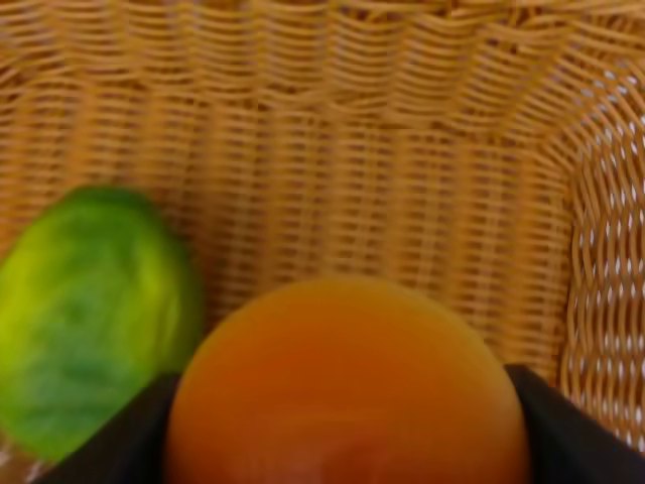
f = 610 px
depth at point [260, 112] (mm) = 260
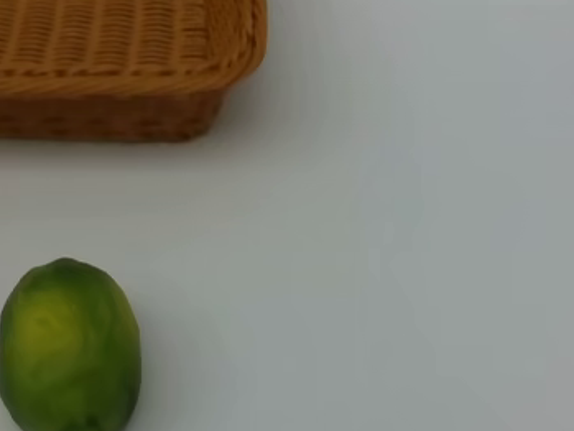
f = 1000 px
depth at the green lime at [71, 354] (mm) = 379
